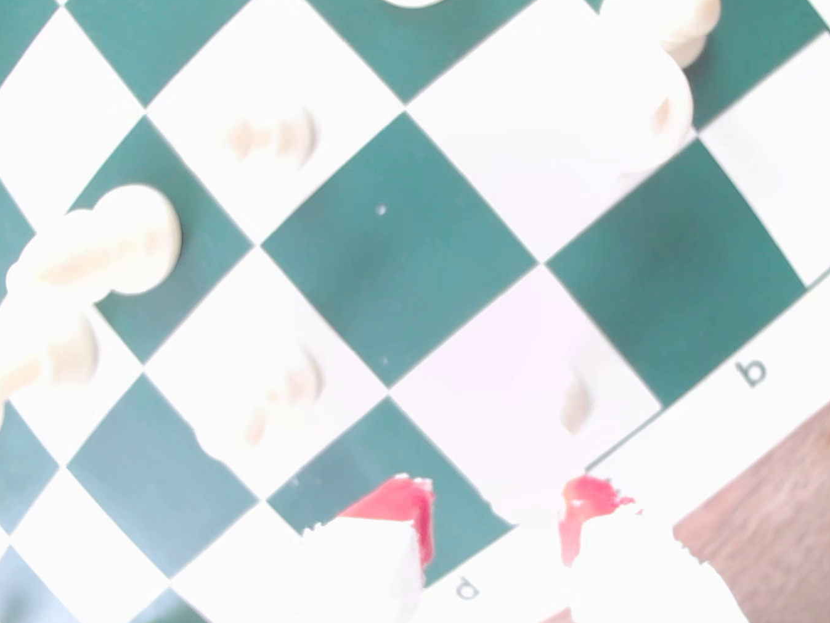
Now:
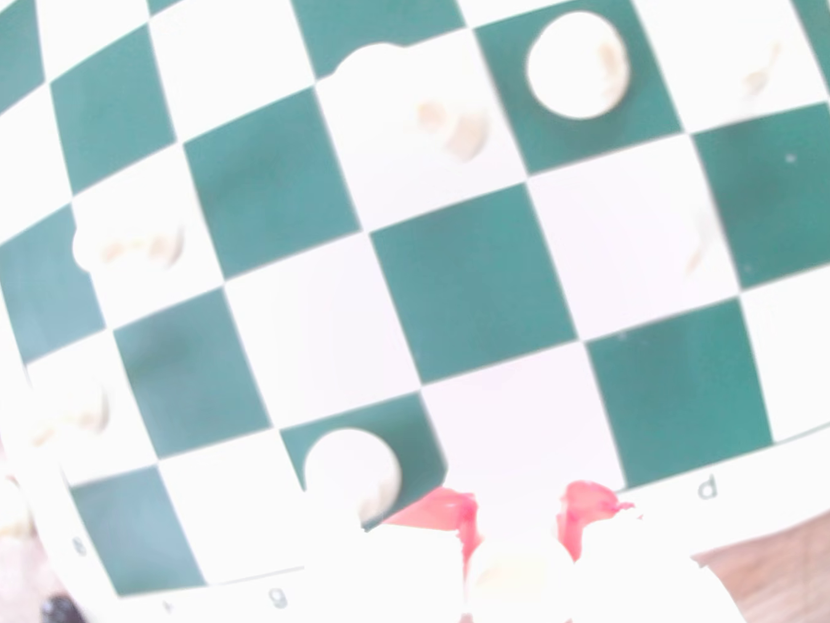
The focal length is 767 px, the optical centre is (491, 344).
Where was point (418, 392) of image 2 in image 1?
[167, 581]
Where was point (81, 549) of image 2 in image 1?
out of view
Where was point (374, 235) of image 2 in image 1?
[69, 463]
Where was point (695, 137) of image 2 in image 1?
[265, 247]
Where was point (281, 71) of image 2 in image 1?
out of view
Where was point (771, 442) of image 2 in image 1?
[509, 519]
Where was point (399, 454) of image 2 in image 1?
out of view
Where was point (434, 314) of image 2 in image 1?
[140, 513]
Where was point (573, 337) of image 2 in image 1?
[252, 493]
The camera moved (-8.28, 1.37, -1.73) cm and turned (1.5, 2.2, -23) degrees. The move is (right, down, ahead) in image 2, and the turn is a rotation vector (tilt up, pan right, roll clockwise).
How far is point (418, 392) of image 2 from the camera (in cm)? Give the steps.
Match in image 1: (167, 581)
Lens distortion: too large to triangulate
Estimated depth ~ 17.0 cm
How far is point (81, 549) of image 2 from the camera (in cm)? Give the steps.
Match in image 1: out of view, so can't triangulate
Estimated depth ~ 18.6 cm
